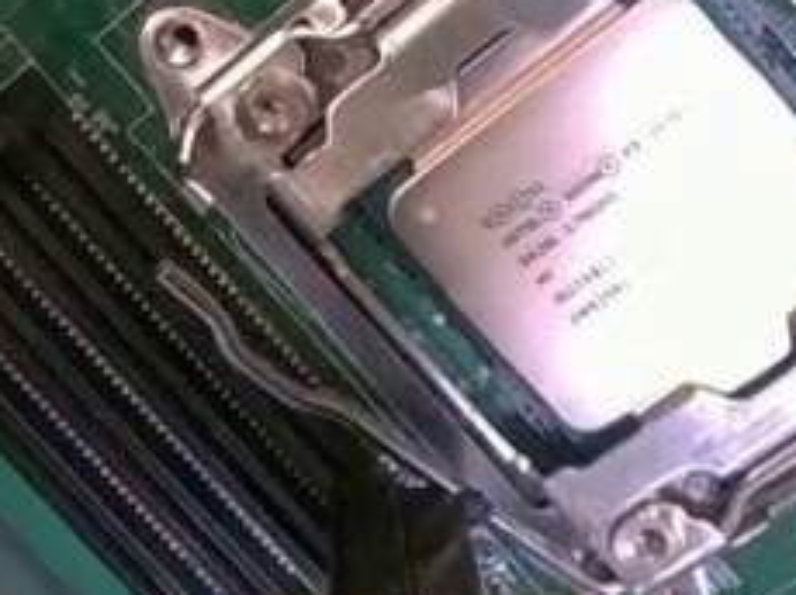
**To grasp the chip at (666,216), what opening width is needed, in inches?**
1.7 in

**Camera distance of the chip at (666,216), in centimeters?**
15.3 cm

